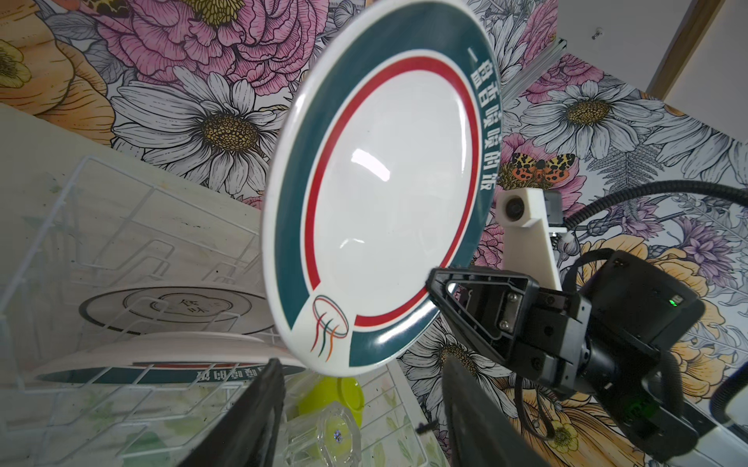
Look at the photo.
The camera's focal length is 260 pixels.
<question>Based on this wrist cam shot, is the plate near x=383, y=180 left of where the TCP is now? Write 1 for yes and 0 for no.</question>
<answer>0</answer>
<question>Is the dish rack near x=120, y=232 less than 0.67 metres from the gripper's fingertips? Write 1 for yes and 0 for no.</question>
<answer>1</answer>
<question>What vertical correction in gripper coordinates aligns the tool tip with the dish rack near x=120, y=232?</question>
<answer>Go 3.4 inches down.</answer>
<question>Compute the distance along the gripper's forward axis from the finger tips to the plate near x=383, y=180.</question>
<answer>2.9 inches more.</answer>
